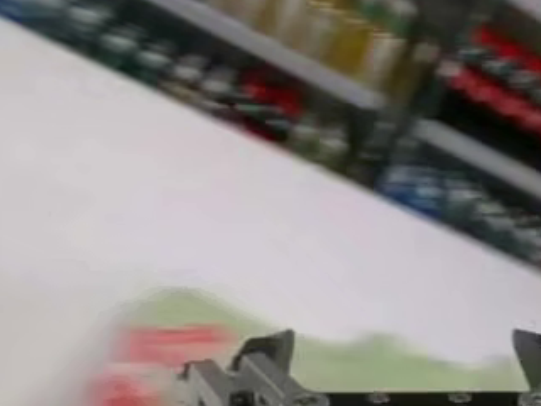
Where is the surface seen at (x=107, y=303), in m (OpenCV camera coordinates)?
(-0.084, 0.053, 0.315)

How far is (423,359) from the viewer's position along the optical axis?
1.243ft

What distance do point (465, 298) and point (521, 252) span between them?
39.95 inches

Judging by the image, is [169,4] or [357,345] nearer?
[357,345]

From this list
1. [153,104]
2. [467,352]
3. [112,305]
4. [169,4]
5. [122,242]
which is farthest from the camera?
[169,4]

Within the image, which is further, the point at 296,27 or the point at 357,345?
the point at 296,27

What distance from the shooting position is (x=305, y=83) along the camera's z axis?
1.427 meters

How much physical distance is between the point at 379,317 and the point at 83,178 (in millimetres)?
223

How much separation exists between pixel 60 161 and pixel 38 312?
0.136 metres

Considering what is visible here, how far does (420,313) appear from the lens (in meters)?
0.425

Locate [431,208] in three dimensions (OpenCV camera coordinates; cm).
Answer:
(40.2, 1.5, 134.7)

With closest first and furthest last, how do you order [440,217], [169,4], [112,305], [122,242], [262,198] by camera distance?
[112,305]
[122,242]
[262,198]
[169,4]
[440,217]

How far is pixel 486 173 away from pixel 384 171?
473 millimetres

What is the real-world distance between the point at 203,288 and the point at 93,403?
104 millimetres

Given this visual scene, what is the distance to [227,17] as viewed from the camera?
1.205m

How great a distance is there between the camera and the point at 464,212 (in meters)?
1.364

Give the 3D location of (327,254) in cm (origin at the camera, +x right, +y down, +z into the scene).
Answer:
(4.6, 4.1, 44.0)

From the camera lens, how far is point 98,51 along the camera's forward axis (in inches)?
50.05

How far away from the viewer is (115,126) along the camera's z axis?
1.533 feet

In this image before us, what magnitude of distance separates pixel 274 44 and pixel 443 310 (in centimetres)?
87.3

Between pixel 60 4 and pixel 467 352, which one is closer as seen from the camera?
pixel 467 352

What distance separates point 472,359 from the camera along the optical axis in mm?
402

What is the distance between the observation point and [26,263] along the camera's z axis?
0.317 m
